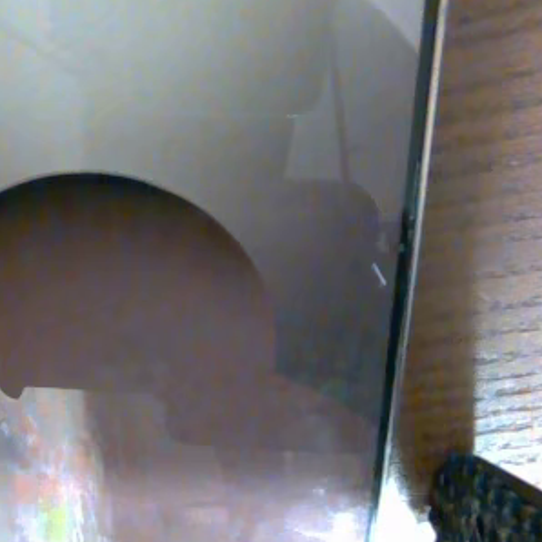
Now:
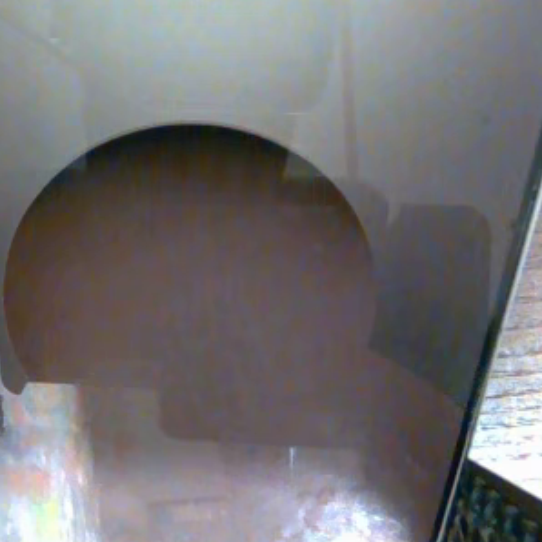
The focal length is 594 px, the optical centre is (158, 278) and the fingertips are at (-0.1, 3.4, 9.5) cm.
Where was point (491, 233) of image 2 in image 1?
[377, 261]
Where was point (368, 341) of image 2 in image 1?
[273, 366]
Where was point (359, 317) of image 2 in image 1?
[262, 341]
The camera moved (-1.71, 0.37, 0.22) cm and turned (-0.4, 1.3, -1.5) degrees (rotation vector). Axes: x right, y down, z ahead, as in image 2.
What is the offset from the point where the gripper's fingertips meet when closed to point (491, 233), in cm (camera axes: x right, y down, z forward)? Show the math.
Same point in image 1: (377, 261)
Lens distortion: small
With the camera's turn undone = (377, 261) rotated by (0.4, -1.3, 1.5) degrees = (362, 263)
Parallax in x = 362 - 491 = -129 px
Pixels from centre = 362 - 158 = 204 px
Depth = (focal length * move right - pixels from centre * move ahead) / parallax = (594 * (-1.71) - 204 * 0.22) / (-129) = (-1015.74 - 44.88) / (-129) = -1060.62 / (-129) = 8.2 cm
Right of the camera = (x - centre x) * depth / focal length = (491 - 158) * 8.2 / 594 = 4.6 cm
Down from the camera = (y - centre y) * depth / focal length = (233 - 278) * 8.2 / 594 = -0.6 cm
From the fingertips = (right, down, depth) - fingertips = (4.6, -0.6, 8.2) - (-0.1, 3.4, 9.5) = (4.7, -4.0, -1.3) cm
Would the fingertips close on that exact spot? no
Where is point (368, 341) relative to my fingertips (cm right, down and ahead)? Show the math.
Same point in image 1: (273, 366)
Lens distortion: small
With the camera's turn undone = (273, 366) rotated by (0.4, -1.3, 1.5) degrees = (257, 364)
Parallax in x = 257 - 368 = -111 px
Pixels from centre = 257 - 158 = 99 px
Depth = (focal length * move right - pixels from centre * move ahead) / parallax = (594 * (-1.71) - 99 * 0.22) / (-111) = (-1015.74 - 21.78) / (-111) = -1037.52 / (-111) = 9.3 cm
Right of the camera = (x - centre x) * depth / focal length = (368 - 158) * 9.3 / 594 = 3.3 cm
Down from the camera = (y - centre y) * depth / focal length = (341 - 278) * 9.3 / 594 = 1.0 cm
From the fingertips = (right, down, depth) - fingertips = (3.3, 1.0, 9.3) - (-0.1, 3.4, 9.5) = (3.4, -2.4, -0.2) cm
Would the fingertips close on that exact spot? no
